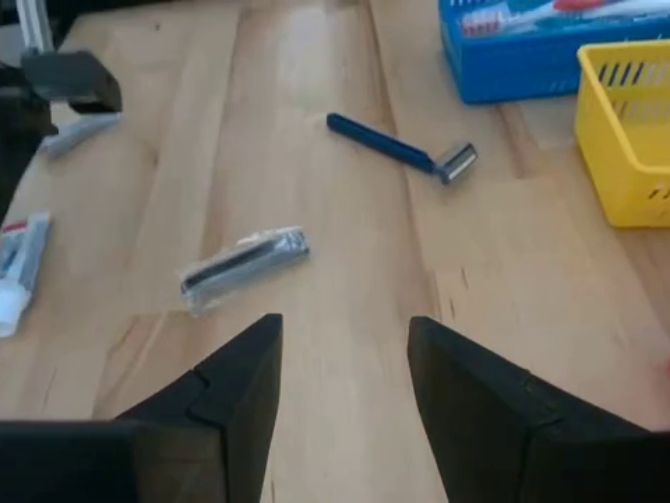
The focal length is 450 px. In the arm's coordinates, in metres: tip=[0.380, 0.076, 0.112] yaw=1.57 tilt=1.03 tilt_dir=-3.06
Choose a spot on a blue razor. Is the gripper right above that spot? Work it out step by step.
Blue razor: at (399, 147)
Spot straight below the gripper: (371, 461)
Offset right in the image ≈ 0.036 m
Offset up in the image ≈ 0.199 m
Image right, in the arm's axes = (cos(yaw), sin(yaw)) = (cos(1.57), sin(1.57)) = (0.001, 1.000)
Image up, in the arm's axes = (-sin(yaw), cos(yaw)) = (-1.000, 0.001)
Move = offset right × image right + offset up × image up = 0.036 × (0.001, 1.000) + 0.199 × (-1.000, 0.001) = (-0.199, 0.036) m
Goal = tip + move = (0.380, 0.076) + (-0.199, 0.036) = (0.181, 0.112) m
Distance to move = √((-0.199)² + 0.036²) = 0.202 m
Lined up (within 0.02 m)? 0.202 ≥ 0.02, so no
